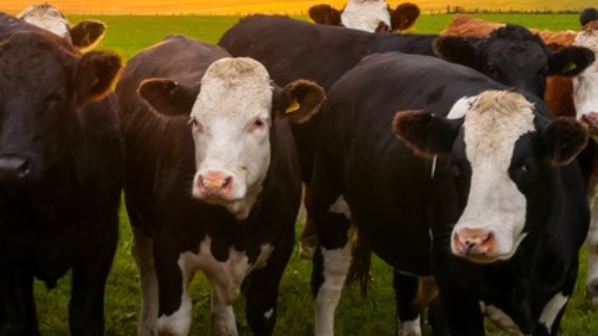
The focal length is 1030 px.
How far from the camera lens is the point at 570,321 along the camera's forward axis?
736 cm

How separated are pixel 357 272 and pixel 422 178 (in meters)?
2.20

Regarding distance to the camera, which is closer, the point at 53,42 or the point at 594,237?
the point at 53,42

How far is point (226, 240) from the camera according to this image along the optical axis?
553cm

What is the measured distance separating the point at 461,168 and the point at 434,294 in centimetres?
180

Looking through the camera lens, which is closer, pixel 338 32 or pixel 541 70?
pixel 541 70

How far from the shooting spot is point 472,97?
524cm

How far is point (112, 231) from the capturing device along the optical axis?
5.73 metres

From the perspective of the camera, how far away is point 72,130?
544 centimetres

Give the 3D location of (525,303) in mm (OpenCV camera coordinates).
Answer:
(1075, 640, 4831)

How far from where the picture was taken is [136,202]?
6.34m

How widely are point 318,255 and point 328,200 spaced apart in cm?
35

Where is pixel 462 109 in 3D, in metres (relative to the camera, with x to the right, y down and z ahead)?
(0.82, -0.29, 5.08)

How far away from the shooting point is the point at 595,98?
699 cm

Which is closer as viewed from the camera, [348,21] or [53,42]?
[53,42]

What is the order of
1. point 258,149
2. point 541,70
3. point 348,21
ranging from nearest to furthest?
point 258,149 < point 541,70 < point 348,21

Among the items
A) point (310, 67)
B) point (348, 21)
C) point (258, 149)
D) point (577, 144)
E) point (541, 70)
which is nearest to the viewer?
point (577, 144)

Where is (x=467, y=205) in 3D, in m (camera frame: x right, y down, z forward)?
(0.74, 0.16, 4.53)

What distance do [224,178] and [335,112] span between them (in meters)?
1.56

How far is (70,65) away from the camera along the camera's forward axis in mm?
5466

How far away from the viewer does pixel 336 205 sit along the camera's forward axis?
21.0 ft

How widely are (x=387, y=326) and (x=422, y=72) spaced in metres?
2.16

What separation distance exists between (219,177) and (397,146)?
1128 mm
